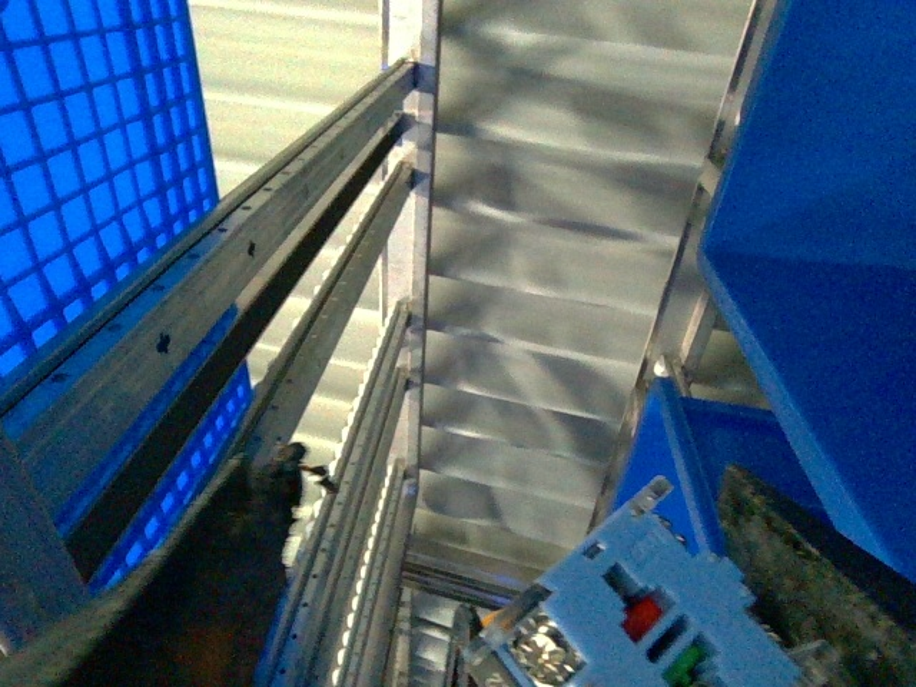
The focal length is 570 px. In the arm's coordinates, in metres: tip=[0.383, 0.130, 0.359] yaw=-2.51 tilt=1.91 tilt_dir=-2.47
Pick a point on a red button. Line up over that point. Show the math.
Red button: at (646, 623)
Where the gripper would land: (645, 514)
Error right in the image ≈ -0.019 m
Error up in the image ≈ 0.001 m
Image right, in the arm's axes = (cos(yaw), sin(yaw)) = (cos(-2.51), sin(-2.51)) = (-0.807, -0.590)
Image up, in the arm's axes = (-sin(yaw), cos(yaw)) = (0.590, -0.807)
Move = error right · image right + error up · image up = -0.019 · (-0.807, -0.590) + 0.001 · (0.590, -0.807) = (0.016, 0.010) m
Goal = tip + move = (0.383, 0.130) + (0.016, 0.010) = (0.399, 0.140) m
Length of the move = √(0.016² + 0.010²) = 0.019 m
Lined up before moving (within 0.02 m)? 0.019 < 0.02, so yes
